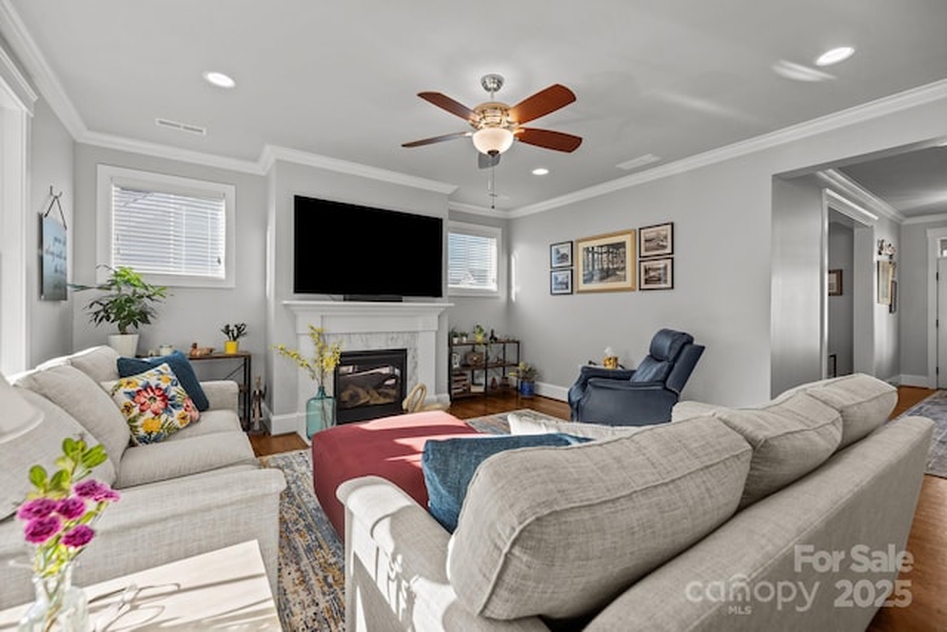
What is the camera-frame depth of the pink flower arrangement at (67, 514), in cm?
73.8
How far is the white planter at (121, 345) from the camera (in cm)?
348.3
